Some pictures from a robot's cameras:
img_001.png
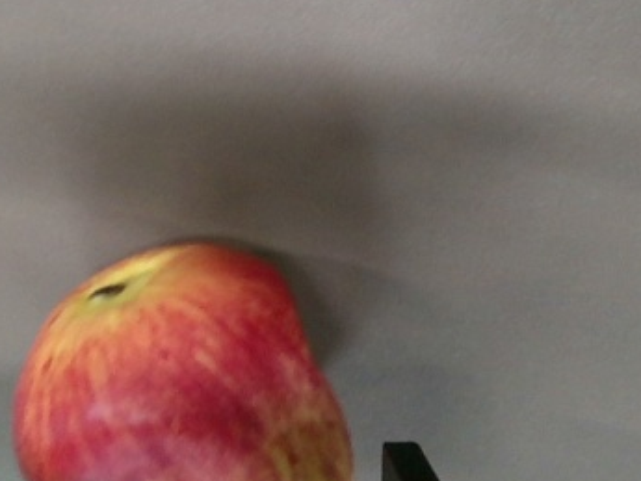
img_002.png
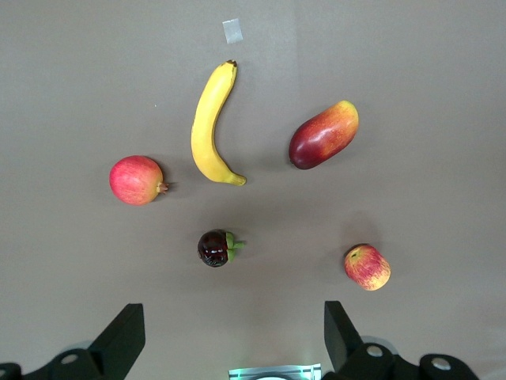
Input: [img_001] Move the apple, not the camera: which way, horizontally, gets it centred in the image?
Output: right
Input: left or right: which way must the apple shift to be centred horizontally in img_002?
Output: left
